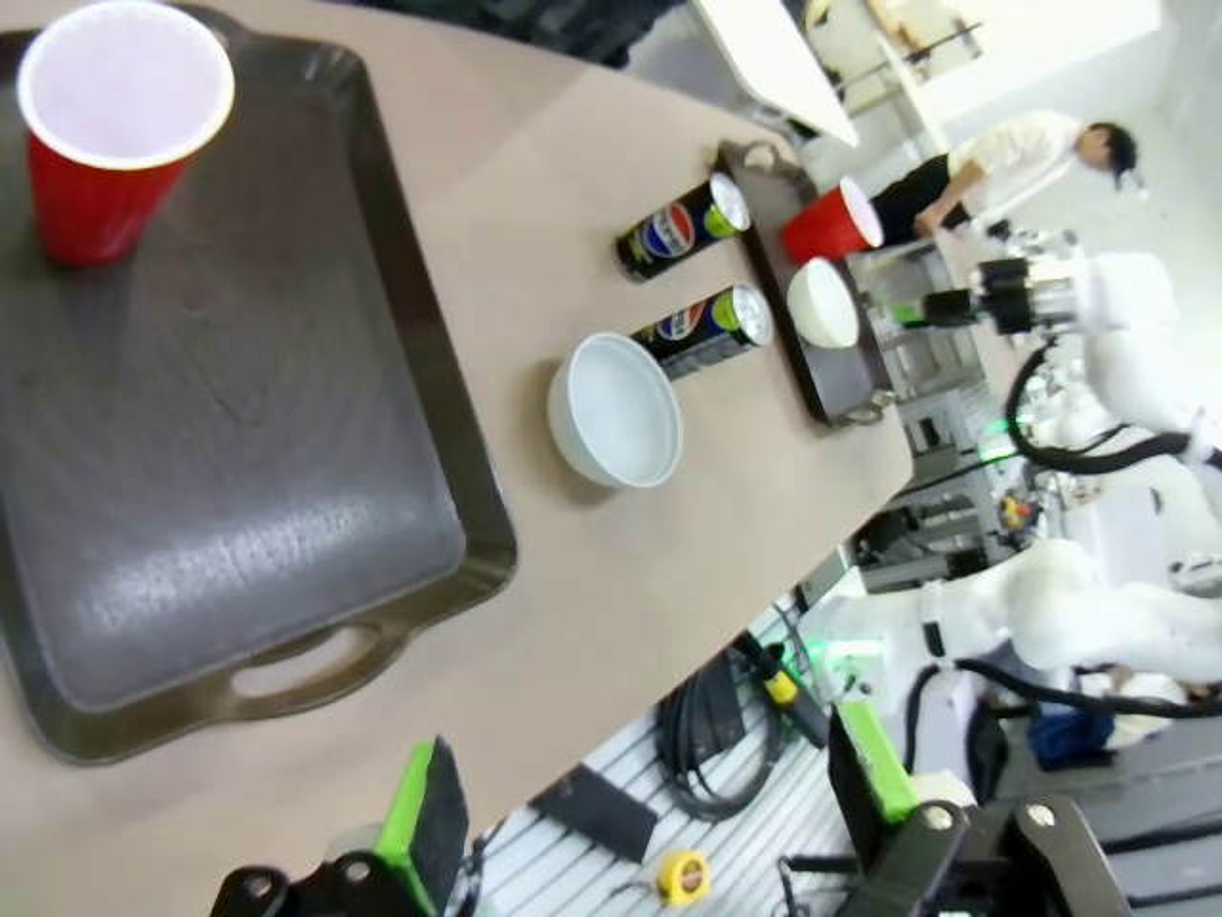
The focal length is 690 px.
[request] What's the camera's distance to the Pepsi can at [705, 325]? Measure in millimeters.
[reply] 506 mm
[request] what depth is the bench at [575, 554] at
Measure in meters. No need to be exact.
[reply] 0.49 m
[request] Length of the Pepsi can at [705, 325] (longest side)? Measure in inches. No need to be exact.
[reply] 4 in
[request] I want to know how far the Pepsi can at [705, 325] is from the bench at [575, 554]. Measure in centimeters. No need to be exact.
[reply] 19 cm
